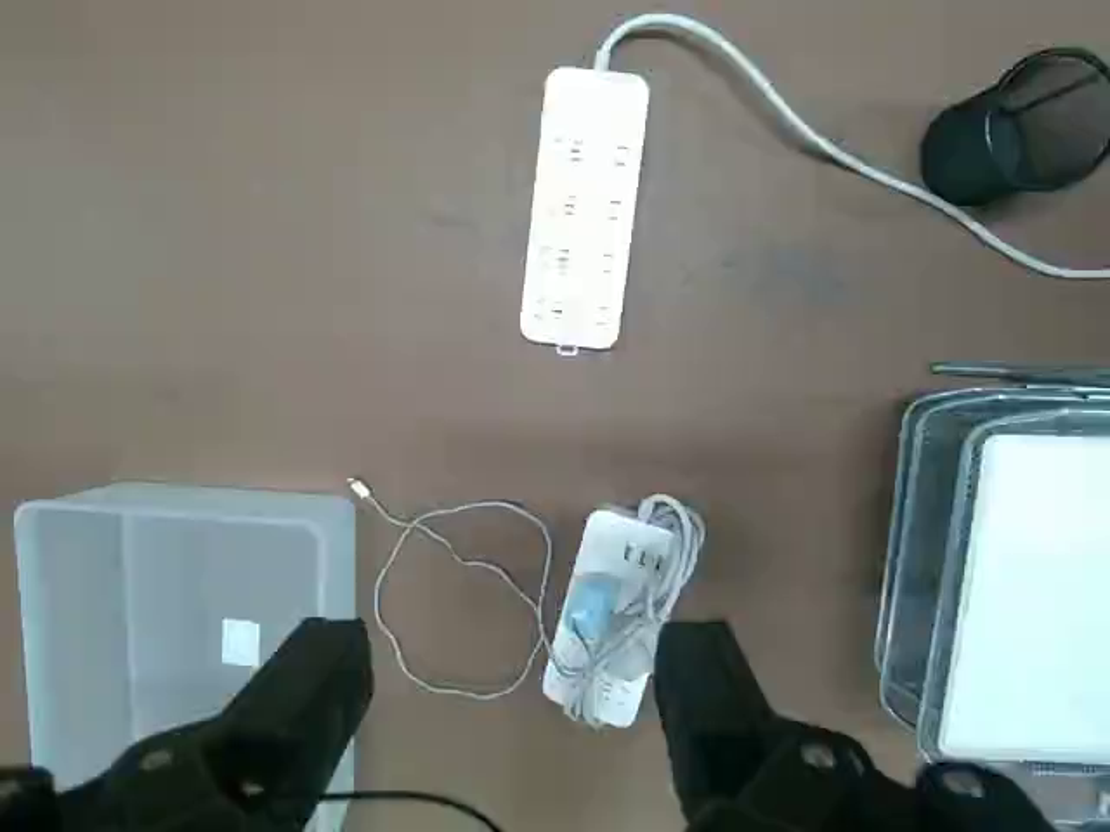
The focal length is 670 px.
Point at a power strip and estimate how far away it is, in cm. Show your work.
Location: (595, 111)
Endpoints: (568, 354), (599, 72)
Apparent span = √((599 - 568)² + (354 - 72)²) = 284 px
True span ≈ 22.0 cm
Distance from the camera = focal length · true span / apparent span = 670 · 22.0 / 284 = 51.9 cm
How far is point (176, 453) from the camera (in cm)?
59.2
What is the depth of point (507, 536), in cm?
59.5
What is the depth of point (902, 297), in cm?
55.0
